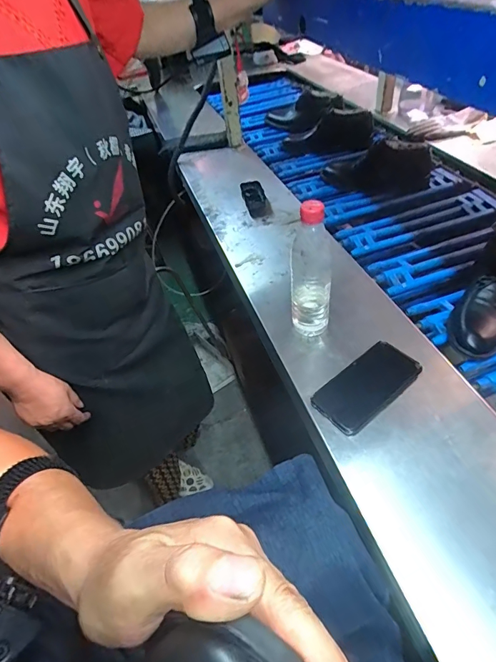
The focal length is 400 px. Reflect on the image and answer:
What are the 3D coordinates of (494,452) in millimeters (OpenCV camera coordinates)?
(309, 152, 496)

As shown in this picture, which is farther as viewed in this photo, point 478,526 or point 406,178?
point 406,178

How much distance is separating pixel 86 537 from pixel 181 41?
0.920 m

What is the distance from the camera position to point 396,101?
139.4 cm

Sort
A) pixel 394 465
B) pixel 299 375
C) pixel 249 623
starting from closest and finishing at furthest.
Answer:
pixel 249 623 < pixel 394 465 < pixel 299 375

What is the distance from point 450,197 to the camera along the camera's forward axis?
1014mm

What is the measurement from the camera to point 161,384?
0.891 m

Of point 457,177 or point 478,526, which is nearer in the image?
point 478,526

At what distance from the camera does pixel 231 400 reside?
60.33 inches

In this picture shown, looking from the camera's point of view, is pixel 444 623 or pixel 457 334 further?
pixel 457 334

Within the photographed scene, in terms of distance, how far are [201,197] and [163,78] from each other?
1296 mm

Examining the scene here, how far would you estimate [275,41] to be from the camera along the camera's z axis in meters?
2.207

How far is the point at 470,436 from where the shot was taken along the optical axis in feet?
1.690

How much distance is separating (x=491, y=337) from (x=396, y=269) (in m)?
0.244

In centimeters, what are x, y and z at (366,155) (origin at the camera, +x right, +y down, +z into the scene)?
(32.5, -48.2, 108.9)

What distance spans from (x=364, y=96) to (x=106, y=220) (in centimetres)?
155.6

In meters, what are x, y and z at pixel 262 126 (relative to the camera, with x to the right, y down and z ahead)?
(0.056, -0.776, 1.507)

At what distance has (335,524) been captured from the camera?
415 mm

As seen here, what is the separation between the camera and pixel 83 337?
0.652 metres

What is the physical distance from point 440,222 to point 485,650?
85.6 centimetres

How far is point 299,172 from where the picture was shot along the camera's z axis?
1.220 meters

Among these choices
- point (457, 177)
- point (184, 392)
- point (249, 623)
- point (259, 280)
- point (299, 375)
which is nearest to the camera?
point (249, 623)

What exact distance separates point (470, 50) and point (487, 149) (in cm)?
93.5
